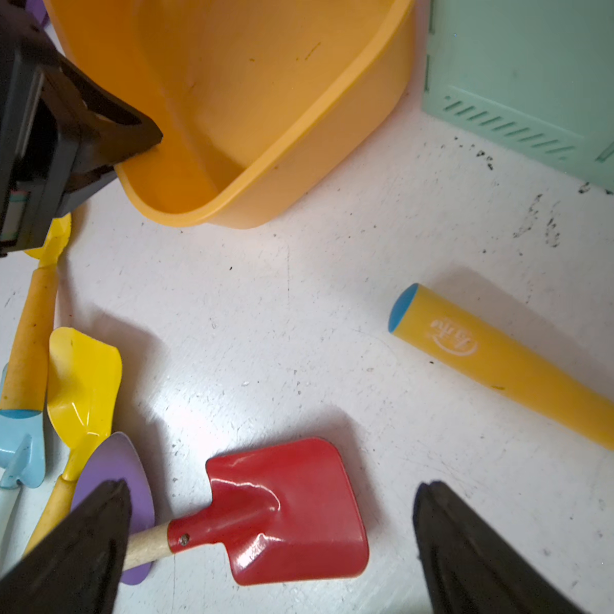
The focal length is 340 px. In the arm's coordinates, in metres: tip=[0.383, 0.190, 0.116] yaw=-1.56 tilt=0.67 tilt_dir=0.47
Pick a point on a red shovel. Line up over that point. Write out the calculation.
Red shovel: pixel (283, 510)
Spot straight below the gripper: (343, 427)
Offset right in the picture ≈ -0.033 m
Offset up in the picture ≈ -0.044 m
Picture right, in the arm's axes = (cos(yaw), sin(yaw)) = (cos(-1.56), sin(-1.56)) = (0.011, -1.000)
Picture up, in the arm's axes = (-sin(yaw), cos(yaw)) = (1.000, 0.011)
Move = offset right · picture right + offset up · picture up = -0.033 · (0.011, -1.000) + (-0.044) · (1.000, 0.011) = (-0.044, 0.033) m
Goal = tip + move = (0.383, 0.190) + (-0.044, 0.033) = (0.339, 0.223) m
Length of the move = √((-0.044)² + 0.033²) = 0.055 m
Lined up before moving (within 0.02 m)? 0.055 ≥ 0.02, so no
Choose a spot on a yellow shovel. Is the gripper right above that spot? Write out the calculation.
Yellow shovel: pixel (549, 382)
Spot straight below the gripper: (343, 427)
Offset right in the picture ≈ 0.090 m
Offset up in the picture ≈ 0.028 m
Picture right, in the arm's axes = (cos(yaw), sin(yaw)) = (cos(-1.56), sin(-1.56)) = (0.011, -1.000)
Picture up, in the arm's axes = (-sin(yaw), cos(yaw)) = (1.000, 0.011)
Move = offset right · picture right + offset up · picture up = 0.090 · (0.011, -1.000) + 0.028 · (1.000, 0.011) = (0.029, -0.090) m
Goal = tip + move = (0.383, 0.190) + (0.029, -0.090) = (0.412, 0.100) m
Length of the move = √(0.029² + (-0.090)²) = 0.095 m
Lined up (within 0.02 m)? 0.095 ≥ 0.02, so no
